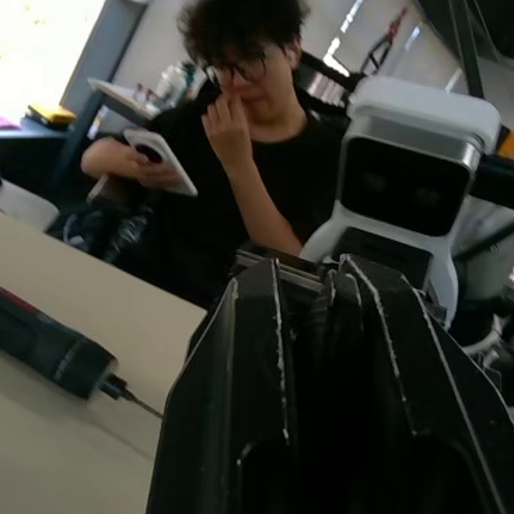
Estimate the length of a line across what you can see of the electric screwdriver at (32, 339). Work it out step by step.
Real span ≈ 3.5 cm
Opposite edges: (20, 360), (47, 316)
Apparent span = √((47 − 20)² + (360 − 316)²) = 52 px
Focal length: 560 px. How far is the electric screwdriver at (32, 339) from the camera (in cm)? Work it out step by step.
Depth = focal length × real span ÷ apparent span = 560 × 3.5 ÷ 52 = 37.7 cm
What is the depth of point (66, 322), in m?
0.477
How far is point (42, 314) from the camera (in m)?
0.401
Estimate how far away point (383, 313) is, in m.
0.071
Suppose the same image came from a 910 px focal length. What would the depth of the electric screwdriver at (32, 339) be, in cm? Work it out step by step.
Depth = focal length × real span ÷ apparent span = 910 × 3.5 ÷ 52 = 61.2 cm
